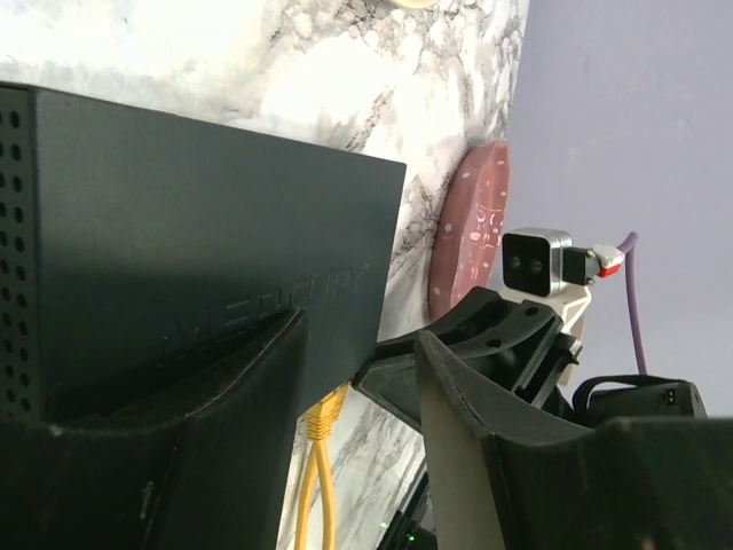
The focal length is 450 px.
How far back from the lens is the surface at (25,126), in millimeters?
About 67 millimeters

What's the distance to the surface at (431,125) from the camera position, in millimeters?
About 296 millimeters

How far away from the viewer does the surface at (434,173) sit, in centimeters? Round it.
About 33 centimeters

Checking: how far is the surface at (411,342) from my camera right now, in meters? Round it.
About 0.25 meters

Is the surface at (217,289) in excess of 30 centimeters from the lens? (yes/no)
No

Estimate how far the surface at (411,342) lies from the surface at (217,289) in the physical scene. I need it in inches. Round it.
About 6 inches

